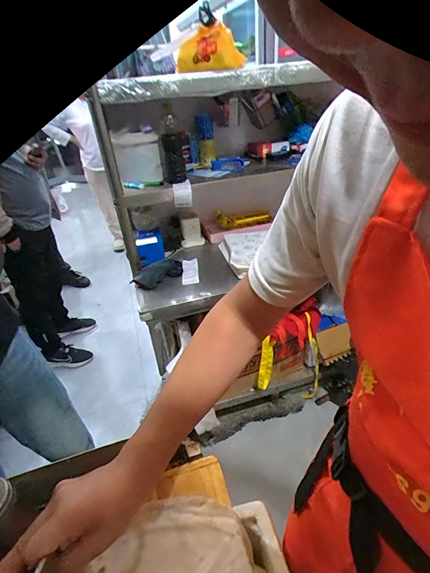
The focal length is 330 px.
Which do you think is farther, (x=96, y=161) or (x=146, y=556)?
(x=96, y=161)

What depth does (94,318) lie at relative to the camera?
2182mm

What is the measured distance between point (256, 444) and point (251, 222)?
97.9 cm

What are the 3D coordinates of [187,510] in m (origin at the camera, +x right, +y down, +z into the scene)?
(-0.043, 0.351, 0.512)

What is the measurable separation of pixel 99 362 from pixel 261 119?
1.52m

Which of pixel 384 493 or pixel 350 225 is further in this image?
pixel 384 493

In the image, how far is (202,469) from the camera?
0.57m

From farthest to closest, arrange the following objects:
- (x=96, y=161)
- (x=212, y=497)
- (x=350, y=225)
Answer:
(x=96, y=161) > (x=212, y=497) > (x=350, y=225)

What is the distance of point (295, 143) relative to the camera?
1214 mm

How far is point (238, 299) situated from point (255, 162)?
0.94 m

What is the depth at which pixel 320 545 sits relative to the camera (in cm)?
51.8

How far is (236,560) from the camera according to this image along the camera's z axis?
45.9cm

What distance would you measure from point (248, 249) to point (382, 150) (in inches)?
36.87

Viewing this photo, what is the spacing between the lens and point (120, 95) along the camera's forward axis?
2.989 ft

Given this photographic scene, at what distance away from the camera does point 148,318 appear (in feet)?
3.22

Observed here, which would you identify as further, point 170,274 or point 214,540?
point 170,274

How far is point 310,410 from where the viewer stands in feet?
5.12

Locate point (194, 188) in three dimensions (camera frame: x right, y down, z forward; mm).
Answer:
(-66, -315, 1050)

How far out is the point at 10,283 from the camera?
157.0 centimetres

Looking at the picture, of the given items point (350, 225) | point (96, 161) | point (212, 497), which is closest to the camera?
point (350, 225)

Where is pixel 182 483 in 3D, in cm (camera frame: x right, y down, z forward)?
(-5.5, 33.0, 54.8)

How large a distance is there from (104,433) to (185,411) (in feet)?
4.08

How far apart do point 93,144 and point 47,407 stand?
1.85 meters
